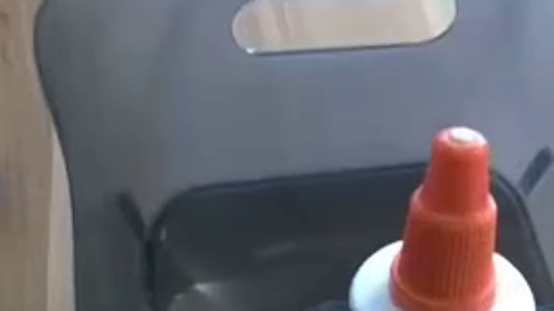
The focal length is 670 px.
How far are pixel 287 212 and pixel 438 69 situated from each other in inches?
3.24

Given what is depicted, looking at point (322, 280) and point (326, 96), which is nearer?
point (322, 280)

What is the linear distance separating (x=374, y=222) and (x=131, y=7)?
0.397 feet

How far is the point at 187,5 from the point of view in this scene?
10.20 inches

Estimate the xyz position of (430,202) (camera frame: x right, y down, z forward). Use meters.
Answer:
(0.020, 0.006, 0.084)

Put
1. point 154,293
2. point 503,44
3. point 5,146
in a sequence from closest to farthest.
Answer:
point 154,293, point 5,146, point 503,44

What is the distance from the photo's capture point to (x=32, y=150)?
222 millimetres

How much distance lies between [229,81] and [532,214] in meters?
0.112

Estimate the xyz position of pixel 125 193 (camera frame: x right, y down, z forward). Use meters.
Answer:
(-0.045, 0.012, 0.214)

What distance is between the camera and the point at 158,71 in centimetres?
24.1

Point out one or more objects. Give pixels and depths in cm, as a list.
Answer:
- grey bin (326, 32): 25.4 cm

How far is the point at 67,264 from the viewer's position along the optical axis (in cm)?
20.0

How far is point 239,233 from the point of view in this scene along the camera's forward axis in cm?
20.6

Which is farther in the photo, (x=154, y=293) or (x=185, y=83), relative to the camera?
(x=185, y=83)

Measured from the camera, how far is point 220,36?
0.822 feet

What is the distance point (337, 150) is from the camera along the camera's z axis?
0.223 m

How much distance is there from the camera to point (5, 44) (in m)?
0.247

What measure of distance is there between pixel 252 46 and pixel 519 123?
0.100 metres
